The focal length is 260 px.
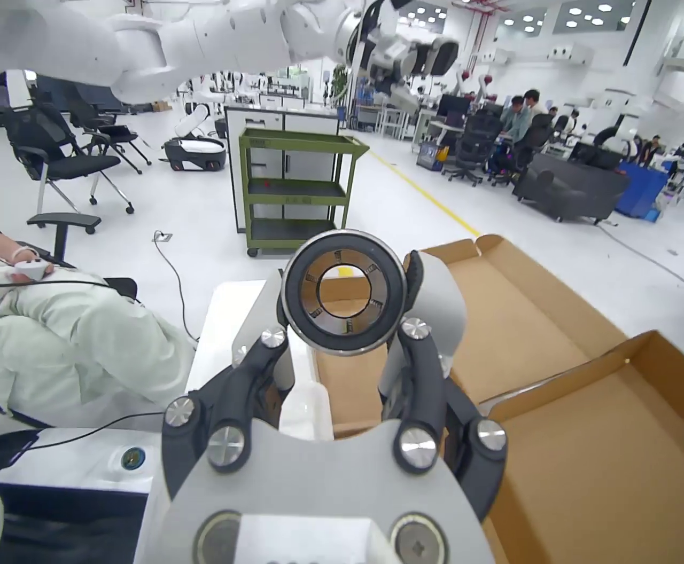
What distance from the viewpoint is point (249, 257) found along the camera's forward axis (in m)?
1.726

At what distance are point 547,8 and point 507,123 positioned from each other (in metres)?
3.193

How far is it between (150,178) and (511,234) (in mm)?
3624

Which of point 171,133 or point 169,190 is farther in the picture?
point 171,133

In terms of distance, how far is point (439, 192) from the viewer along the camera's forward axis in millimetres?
2943

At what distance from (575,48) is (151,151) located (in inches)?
267.36

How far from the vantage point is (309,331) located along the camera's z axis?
10.7cm

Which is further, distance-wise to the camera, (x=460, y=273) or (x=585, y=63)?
(x=585, y=63)

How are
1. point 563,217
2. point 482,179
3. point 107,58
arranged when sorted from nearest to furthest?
1. point 107,58
2. point 563,217
3. point 482,179

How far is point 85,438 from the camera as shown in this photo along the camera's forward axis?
527 millimetres

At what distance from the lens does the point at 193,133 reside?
2982 millimetres

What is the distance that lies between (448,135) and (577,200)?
185.4cm

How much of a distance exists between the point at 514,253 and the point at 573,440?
357mm

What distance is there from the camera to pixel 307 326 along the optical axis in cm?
10.8

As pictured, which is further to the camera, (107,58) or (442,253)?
(442,253)

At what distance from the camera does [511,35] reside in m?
4.553

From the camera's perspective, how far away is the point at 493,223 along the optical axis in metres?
2.362

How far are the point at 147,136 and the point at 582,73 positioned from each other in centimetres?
700.3

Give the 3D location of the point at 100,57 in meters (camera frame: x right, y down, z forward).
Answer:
(-0.314, -0.283, 0.308)

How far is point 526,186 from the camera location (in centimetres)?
274.0

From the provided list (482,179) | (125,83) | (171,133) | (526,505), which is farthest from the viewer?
(171,133)

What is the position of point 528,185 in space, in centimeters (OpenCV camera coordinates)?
(212.9, -91.9, 270.1)

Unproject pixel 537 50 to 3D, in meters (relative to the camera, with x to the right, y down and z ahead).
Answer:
(3.743, -4.006, 4.248)
